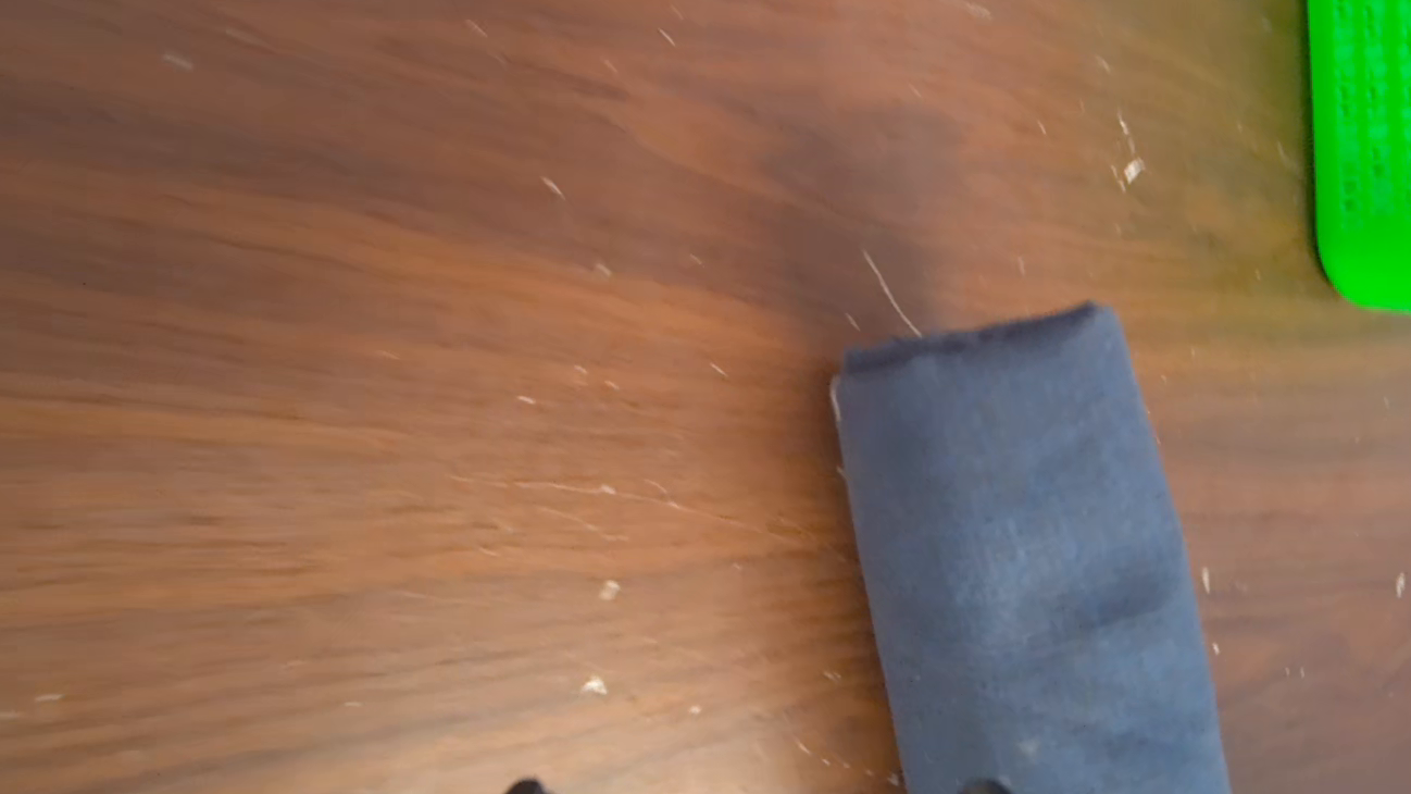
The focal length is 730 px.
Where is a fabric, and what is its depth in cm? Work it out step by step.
Location: (1020, 534)
Endpoints: (889, 694), (1201, 634)
Apparent size = √((1201 - 889)² + (694 - 634)²) = 318 px
Physical size ≈ 7.6 cm
Depth = focal length × physical size / apparent size = 730 × 7.6 / 318 = 17.4 cm
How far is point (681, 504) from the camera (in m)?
0.197
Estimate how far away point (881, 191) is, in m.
0.225
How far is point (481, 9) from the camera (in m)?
0.173
